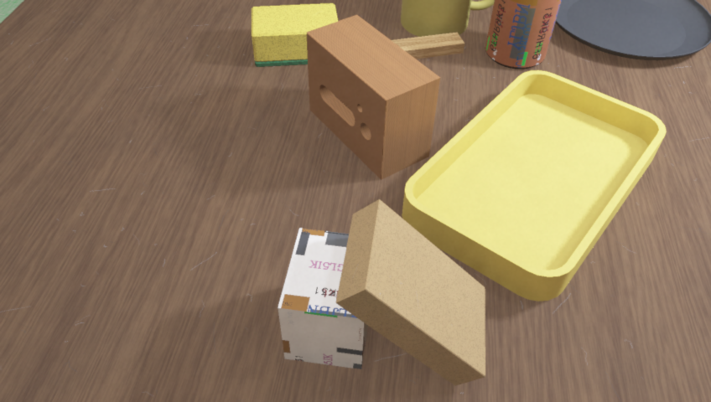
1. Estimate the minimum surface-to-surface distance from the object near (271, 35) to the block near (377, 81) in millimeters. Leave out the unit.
54
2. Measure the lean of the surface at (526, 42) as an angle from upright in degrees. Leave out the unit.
0
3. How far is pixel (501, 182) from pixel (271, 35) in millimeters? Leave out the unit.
280
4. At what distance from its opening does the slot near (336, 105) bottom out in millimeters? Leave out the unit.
13
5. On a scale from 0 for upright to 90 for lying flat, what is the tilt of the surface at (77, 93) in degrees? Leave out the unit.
90
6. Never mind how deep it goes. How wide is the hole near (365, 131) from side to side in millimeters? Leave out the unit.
16
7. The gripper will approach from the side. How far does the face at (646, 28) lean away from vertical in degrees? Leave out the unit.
90
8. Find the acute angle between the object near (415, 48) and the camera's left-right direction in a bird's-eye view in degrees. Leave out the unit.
14
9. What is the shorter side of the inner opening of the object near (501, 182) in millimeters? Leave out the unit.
131
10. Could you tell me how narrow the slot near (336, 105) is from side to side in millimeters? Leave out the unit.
18
